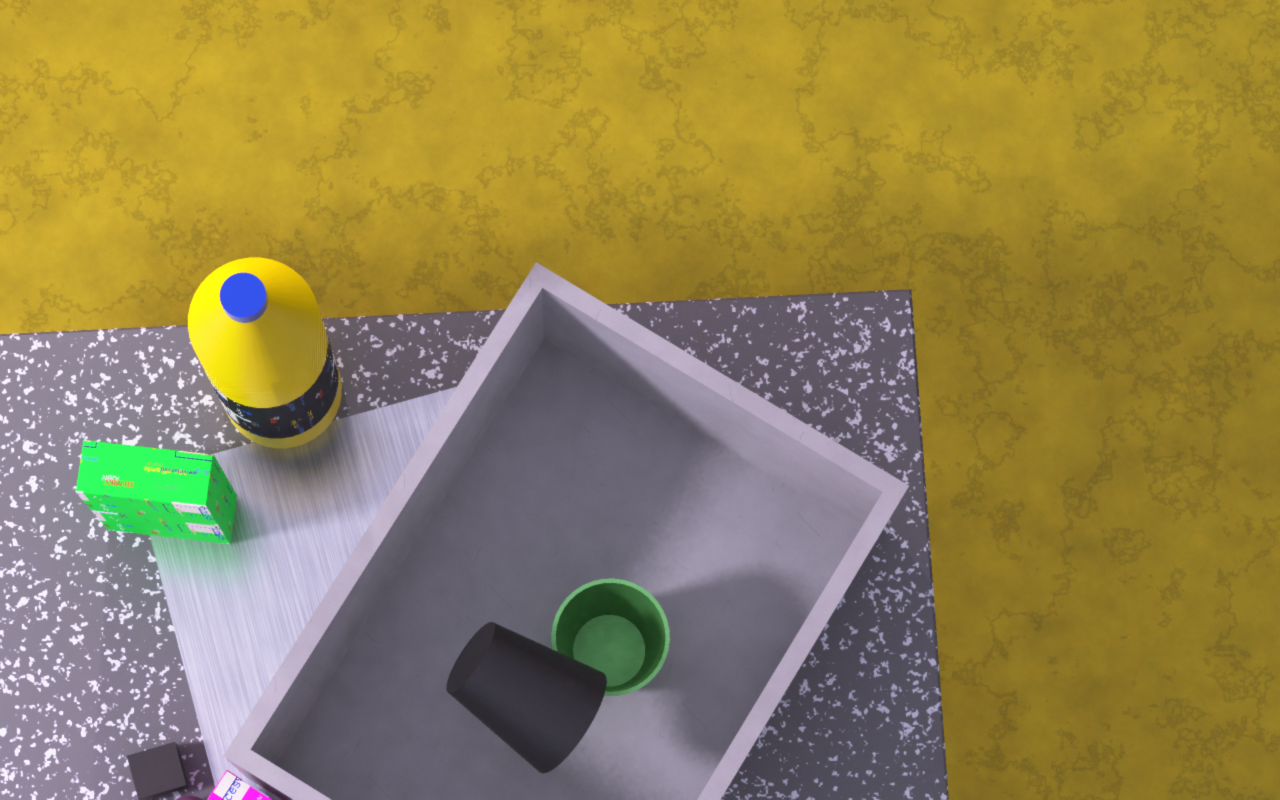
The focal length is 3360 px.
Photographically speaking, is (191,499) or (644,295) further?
(644,295)

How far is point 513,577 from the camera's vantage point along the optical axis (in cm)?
245.3

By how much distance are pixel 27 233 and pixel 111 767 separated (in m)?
1.005

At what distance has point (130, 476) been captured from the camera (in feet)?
7.527

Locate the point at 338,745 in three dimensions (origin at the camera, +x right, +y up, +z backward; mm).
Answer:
(-218, -249, -2426)

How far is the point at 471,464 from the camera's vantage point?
2.468m

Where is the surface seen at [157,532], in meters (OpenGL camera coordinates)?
(-0.350, -0.096, -2.438)

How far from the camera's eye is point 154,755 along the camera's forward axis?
94.62 inches

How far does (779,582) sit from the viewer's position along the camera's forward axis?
2.457m

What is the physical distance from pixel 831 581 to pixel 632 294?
1052 millimetres

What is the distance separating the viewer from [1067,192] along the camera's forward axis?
10.948 ft

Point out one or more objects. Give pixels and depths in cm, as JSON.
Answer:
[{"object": "block", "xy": [158, 771], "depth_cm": 240.1}, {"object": "bottle", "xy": [266, 351], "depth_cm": 221.9}]

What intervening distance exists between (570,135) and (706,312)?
2.854 feet

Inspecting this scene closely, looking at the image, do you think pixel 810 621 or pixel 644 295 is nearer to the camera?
pixel 810 621

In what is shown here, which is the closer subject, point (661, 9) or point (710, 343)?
point (710, 343)

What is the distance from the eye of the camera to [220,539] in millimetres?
2437

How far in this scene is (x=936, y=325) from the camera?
330.8 centimetres

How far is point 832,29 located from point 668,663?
1.093 m
